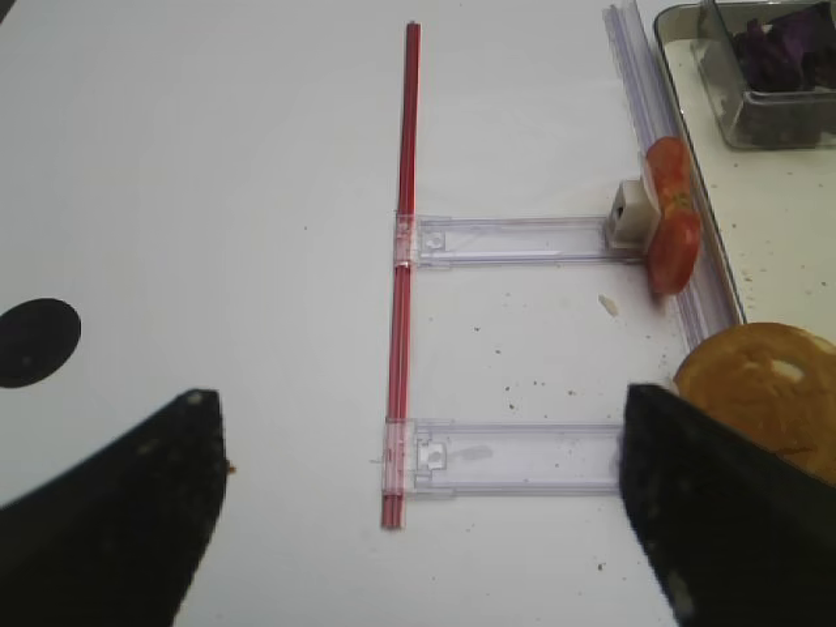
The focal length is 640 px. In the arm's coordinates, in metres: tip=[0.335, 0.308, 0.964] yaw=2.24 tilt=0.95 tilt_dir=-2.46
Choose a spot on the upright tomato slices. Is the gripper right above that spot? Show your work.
Upright tomato slices: at (669, 222)
Where the gripper would land: (428, 594)
Error right in the image ≈ 0.133 m
Error up in the image ≈ 0.175 m
Image right, in the arm's axes = (cos(yaw), sin(yaw)) = (cos(2.24), sin(2.24)) = (-0.620, 0.784)
Image up, in the arm's axes = (-sin(yaw), cos(yaw)) = (-0.784, -0.620)
Move = error right · image right + error up · image up = 0.133 · (-0.620, 0.784) + 0.175 · (-0.784, -0.620) = (-0.220, -0.004) m
New position = tip + move = (0.335, 0.308) + (-0.220, -0.004) = (0.115, 0.304) m
Distance to move = √((-0.220)² + (-0.004)²) = 0.220 m
Lined up (within 0.02 m)? 0.220 ≥ 0.02, so no
